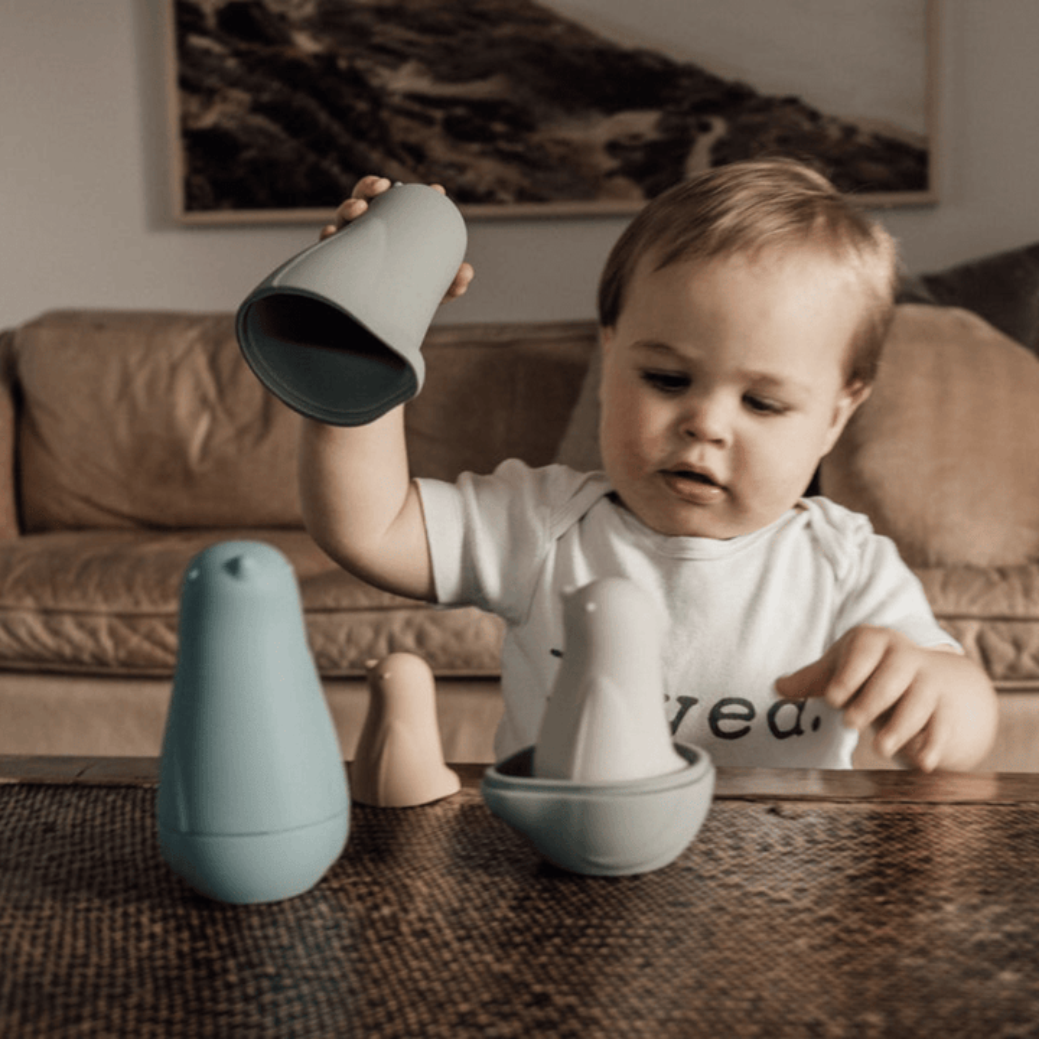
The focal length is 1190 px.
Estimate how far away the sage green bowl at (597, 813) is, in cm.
48.0
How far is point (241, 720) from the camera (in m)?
0.455
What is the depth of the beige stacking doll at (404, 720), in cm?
59.9
